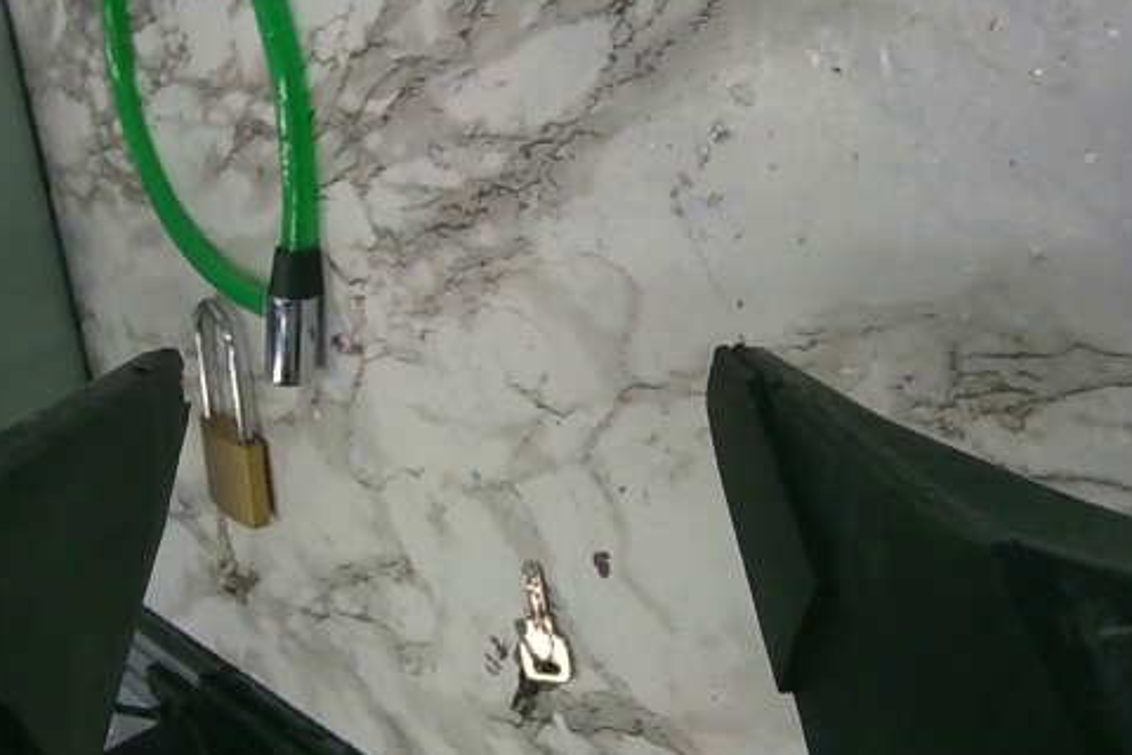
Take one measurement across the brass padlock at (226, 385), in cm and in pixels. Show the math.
Physical size ≈ 11.5 cm
Endpoints: (214, 301), (246, 525)
Size in the image = √((246 - 214)² + (525 - 301)²) = 226 px
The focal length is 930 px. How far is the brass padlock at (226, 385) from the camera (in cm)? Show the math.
Depth = focal length · physical size / size in the image = 930 · 11.5 / 226 = 47.3 cm
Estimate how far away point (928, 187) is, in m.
0.191
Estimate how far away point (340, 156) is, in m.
0.361
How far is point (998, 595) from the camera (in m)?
0.067
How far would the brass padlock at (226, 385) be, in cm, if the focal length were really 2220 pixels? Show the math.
Depth = focal length · physical size / size in the image = 2220 · 11.5 / 226 = 113.0 cm
